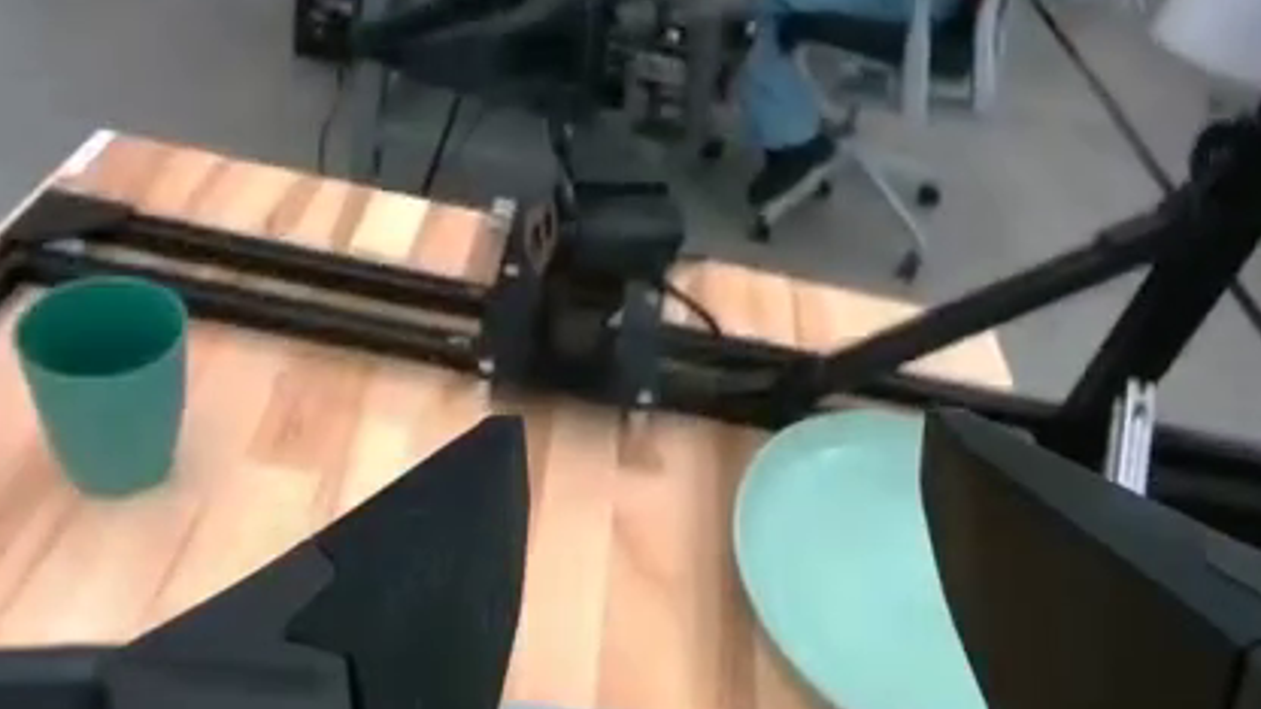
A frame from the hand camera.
[INFO] sensor-to-cup at (101, 334) distance: 53 centimetres.
[INFO] the cup at (101, 334) estimated length: 12 centimetres.
[INFO] distance between the plate at (829, 522) and the cup at (101, 334): 45 centimetres.
